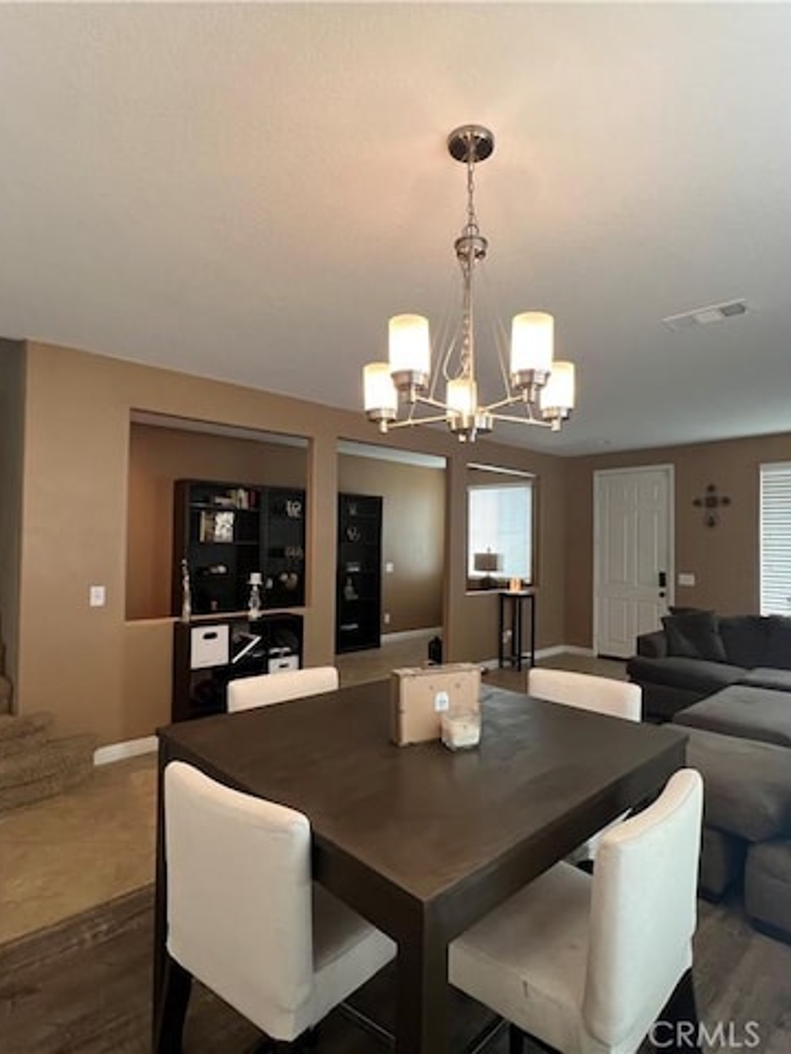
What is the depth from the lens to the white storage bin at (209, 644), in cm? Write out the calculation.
Opposite edges: (209, 624), (209, 668)
Real size across the view ≈ 30.8 cm
Size in pixels = 668 − 624 = 44 px
Focal length ≈ 590 px
Depth = focal length × real size ÷ size in pixels = 590 × 30.8 ÷ 44 = 413.0 cm
